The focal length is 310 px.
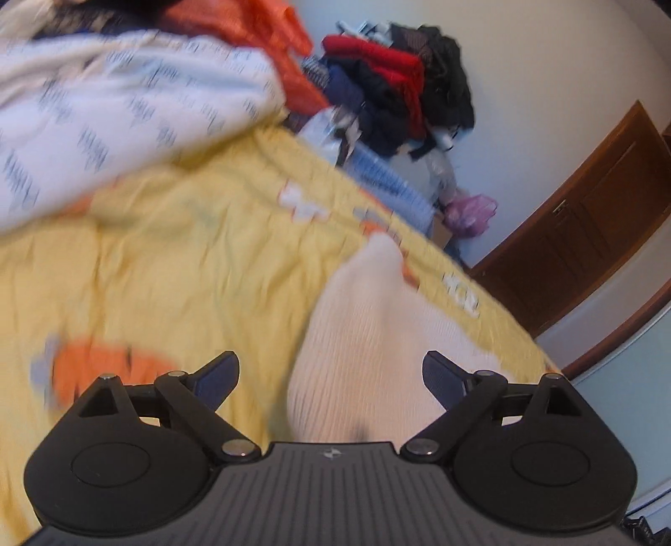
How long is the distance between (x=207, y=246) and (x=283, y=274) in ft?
0.23

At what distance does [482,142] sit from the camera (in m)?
1.76

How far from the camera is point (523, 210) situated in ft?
6.17

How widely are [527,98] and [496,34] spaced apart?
0.48 m

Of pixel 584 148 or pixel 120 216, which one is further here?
pixel 584 148

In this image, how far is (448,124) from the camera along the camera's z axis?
1.48 m

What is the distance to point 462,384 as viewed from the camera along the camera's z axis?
0.10 metres

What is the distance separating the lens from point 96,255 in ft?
0.57

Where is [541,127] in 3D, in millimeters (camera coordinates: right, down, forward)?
(1407, -1012, 1557)

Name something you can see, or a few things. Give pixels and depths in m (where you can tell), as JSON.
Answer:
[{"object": "small cloth", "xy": [369, 336]}, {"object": "white printed cloth", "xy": [126, 113], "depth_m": 0.199}, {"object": "brown door", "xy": [587, 218], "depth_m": 1.659}]

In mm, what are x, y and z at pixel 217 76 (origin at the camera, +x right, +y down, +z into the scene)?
(-138, -248, 308)

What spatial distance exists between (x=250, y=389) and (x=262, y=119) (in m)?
0.35

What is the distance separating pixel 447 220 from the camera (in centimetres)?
176.9

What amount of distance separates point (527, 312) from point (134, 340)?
2.64 m

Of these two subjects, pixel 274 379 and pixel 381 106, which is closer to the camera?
pixel 274 379

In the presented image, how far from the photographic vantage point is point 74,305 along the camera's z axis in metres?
0.15

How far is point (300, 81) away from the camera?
565 mm

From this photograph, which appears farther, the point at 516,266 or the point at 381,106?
the point at 516,266
